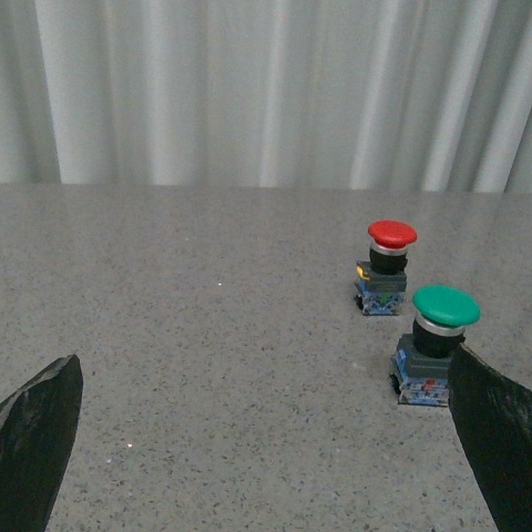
> How far forward, along the gripper's axis, is the green button at pixel <433, 349> from the tips of the jaws?
A) 202 millimetres B) 87 millimetres C) 133 millimetres D) 57 millimetres
C
> does the gripper need to shift right to line up with the green button at pixel <433, 349>
A) No B) Yes
B
